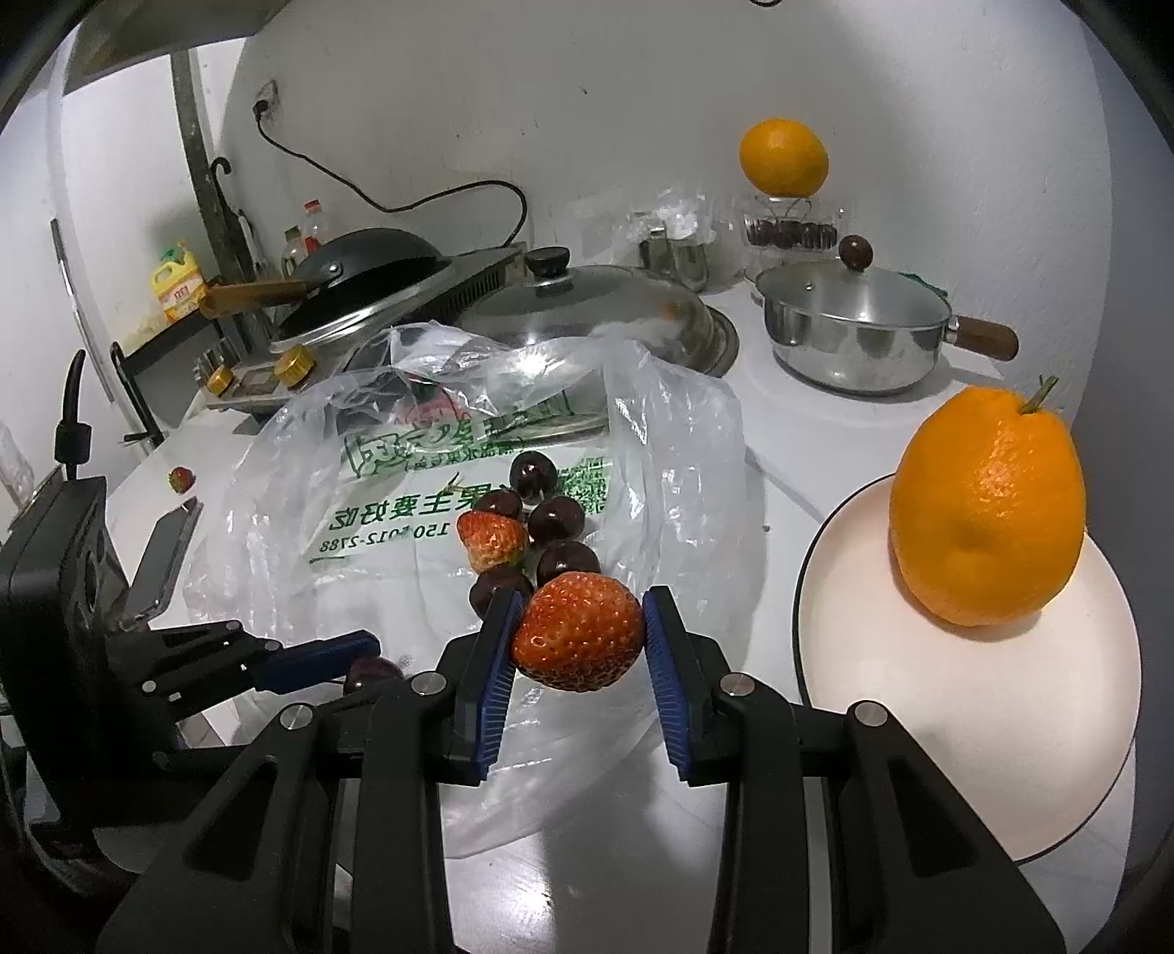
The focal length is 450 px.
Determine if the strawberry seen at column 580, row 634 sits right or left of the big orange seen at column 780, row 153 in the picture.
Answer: Left.
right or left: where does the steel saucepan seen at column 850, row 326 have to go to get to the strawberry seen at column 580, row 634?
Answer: Left.
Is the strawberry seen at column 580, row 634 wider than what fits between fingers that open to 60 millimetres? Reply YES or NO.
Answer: NO.
